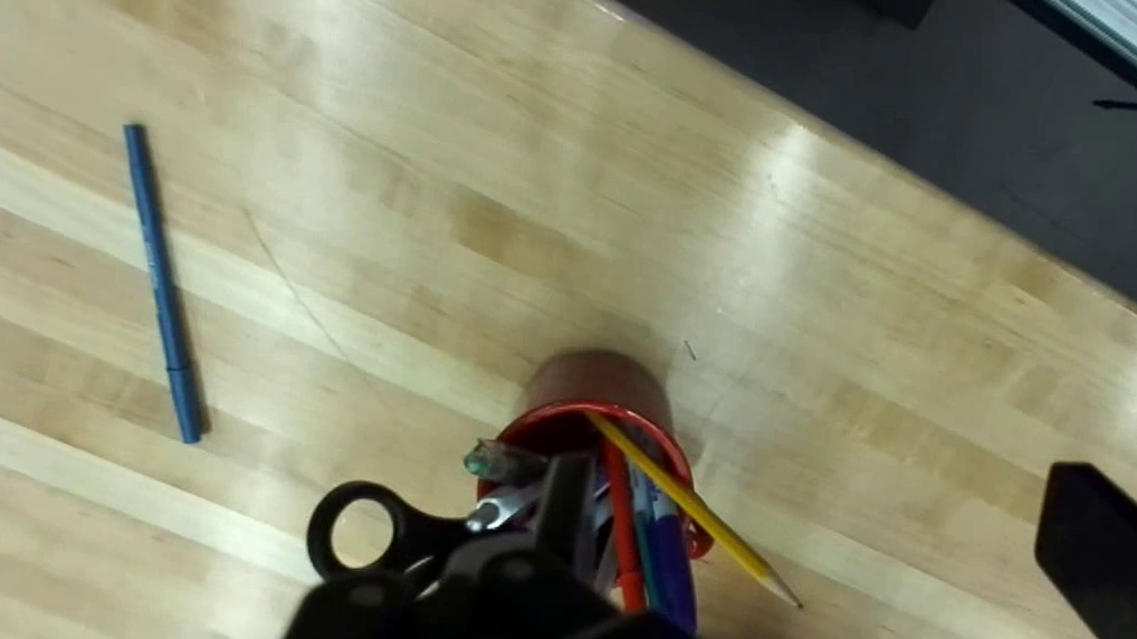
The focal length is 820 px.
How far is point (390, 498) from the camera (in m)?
0.290
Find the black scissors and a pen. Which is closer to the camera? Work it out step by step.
Black scissors: at (429, 535), depth ≈ 30.3 cm
Pen: at (141, 172), depth ≈ 35.9 cm
Comparison: 30.3 < 35.9
Closer: black scissors
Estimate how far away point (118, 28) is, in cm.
34.1
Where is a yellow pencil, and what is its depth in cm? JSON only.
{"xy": [667, 482], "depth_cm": 33.6}
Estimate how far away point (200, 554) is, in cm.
43.5
